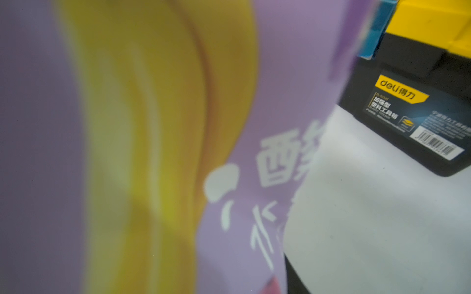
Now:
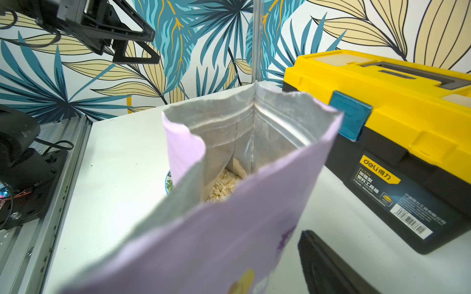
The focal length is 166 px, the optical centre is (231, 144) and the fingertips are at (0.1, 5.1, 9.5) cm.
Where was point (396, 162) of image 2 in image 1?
[427, 72]
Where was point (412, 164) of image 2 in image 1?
[449, 70]
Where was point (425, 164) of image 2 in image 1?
[470, 63]
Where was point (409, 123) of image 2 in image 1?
[455, 9]
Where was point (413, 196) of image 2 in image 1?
[443, 112]
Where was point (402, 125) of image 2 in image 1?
[443, 14]
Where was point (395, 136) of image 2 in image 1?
[429, 34]
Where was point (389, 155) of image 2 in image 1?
[417, 66]
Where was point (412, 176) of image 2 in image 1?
[446, 86]
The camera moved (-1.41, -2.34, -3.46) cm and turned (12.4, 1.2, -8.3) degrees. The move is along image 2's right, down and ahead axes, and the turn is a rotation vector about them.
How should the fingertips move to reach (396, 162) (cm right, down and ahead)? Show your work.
In image 1: (427, 72)
Lens distortion: small, but non-square pixels can throw off triangulation
Depth by eye ≈ 21.6 cm
Right of the camera ≈ 21.6 cm
Down from the camera ≈ 2.2 cm
Offset = (right, down, depth) − fingertips = (21.6, 2.2, 21.6) − (0.1, 5.1, 9.5) = (21.5, -2.9, 12.1) cm
Would the fingertips close on that exact spot? no
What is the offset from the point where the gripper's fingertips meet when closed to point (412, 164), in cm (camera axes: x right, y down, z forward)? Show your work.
In image 1: (449, 70)
Lens distortion: small, but non-square pixels can throw off triangulation
Depth by eye ≈ 20.3 cm
Right of the camera ≈ 22.3 cm
Down from the camera ≈ 2.3 cm
Offset = (right, down, depth) − fingertips = (22.3, 2.3, 20.3) − (0.1, 5.1, 9.5) = (22.2, -2.8, 10.8) cm
Would the fingertips close on that exact spot? no
